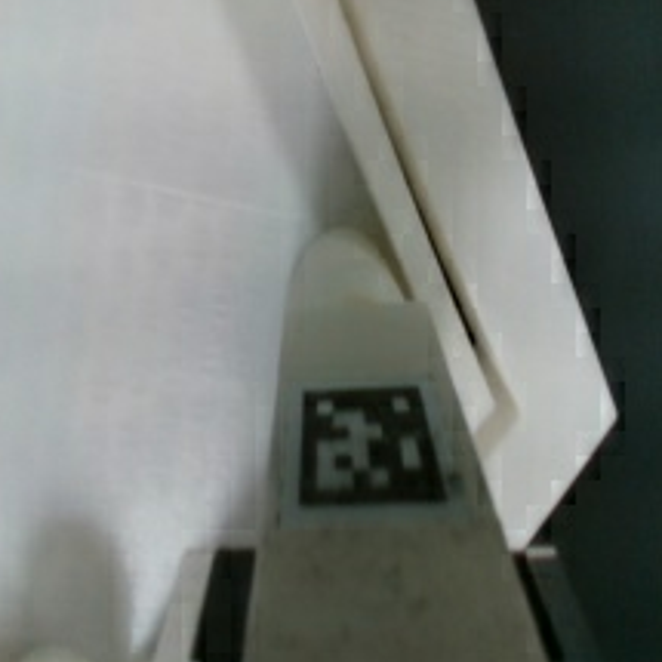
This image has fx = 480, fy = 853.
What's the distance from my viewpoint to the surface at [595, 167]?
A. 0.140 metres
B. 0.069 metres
A.
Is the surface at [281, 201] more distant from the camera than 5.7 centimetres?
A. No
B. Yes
B.
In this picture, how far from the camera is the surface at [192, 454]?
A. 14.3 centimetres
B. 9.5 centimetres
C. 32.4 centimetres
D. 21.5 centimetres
A.
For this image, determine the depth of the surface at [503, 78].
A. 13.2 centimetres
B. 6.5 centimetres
A.
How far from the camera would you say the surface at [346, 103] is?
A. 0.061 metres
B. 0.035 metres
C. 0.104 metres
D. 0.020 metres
C.
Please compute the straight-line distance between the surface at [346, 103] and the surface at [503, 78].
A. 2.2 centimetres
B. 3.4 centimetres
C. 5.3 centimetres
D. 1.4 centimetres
C.
